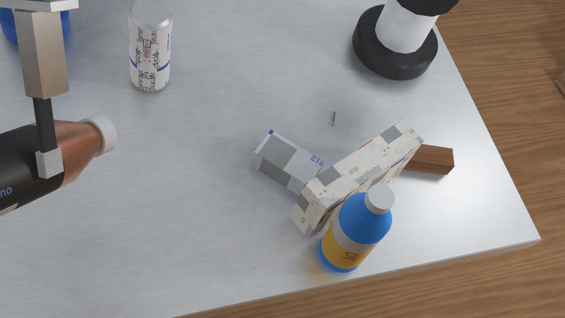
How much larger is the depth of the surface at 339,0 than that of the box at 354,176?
Approximately 27.8cm.
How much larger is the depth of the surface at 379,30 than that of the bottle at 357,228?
Approximately 25.7cm.
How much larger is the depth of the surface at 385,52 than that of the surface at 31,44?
Approximately 57.7cm.
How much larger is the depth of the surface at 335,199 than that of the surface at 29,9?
Approximately 37.4cm.
